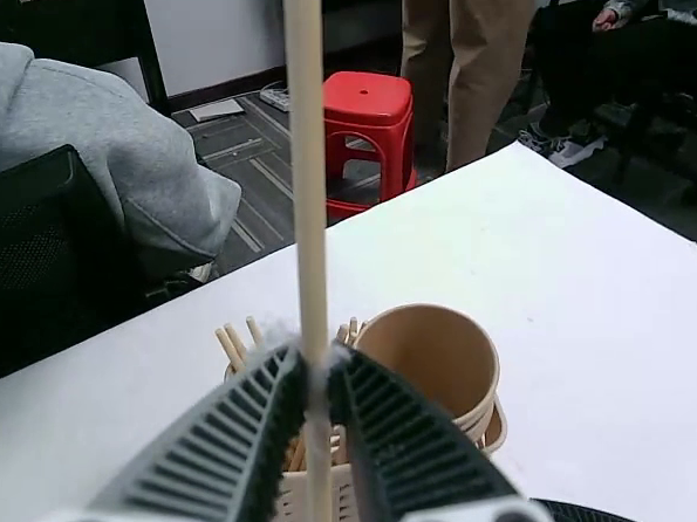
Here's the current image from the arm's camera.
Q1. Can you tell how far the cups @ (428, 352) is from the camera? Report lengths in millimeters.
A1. ~306 millimetres

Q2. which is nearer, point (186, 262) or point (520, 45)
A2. Point (186, 262)

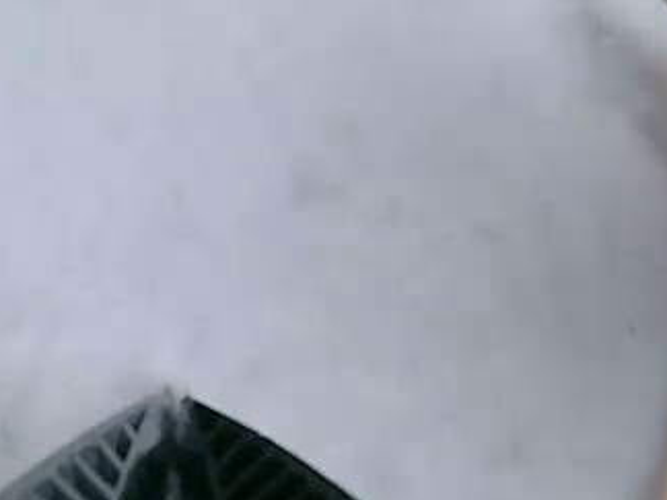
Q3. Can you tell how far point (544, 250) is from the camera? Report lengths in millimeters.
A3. ~200 millimetres

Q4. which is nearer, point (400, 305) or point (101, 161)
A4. Point (400, 305)

